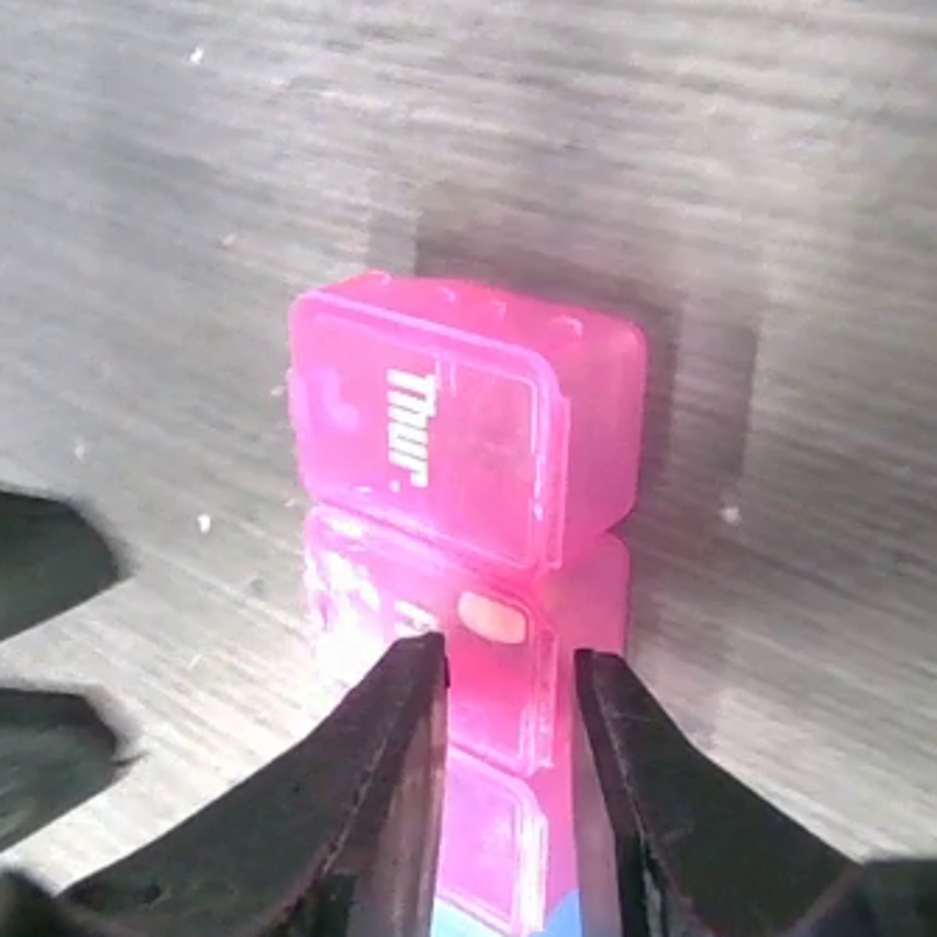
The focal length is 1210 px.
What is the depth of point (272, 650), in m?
0.215
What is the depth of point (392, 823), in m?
0.108
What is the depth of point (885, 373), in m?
0.127
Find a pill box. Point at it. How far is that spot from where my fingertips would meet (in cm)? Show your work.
Where the fingertips would meet: pixel (499, 673), depth ~ 14.9 cm
Pill box: pixel (462, 384), depth ~ 13.0 cm
Ahead = object depth - fingertip depth = 13.0 - 14.9 = -1.9 cm
Right of the fingertips ~ -0.4 cm
Down from the fingertips ~ -3.3 cm
Total distance = sqrt(ahead**2 + right**2 + down**2) = sqrt((-1.9)**2 + (-0.4)**2 + (-3.3)**2) = 3.8 cm
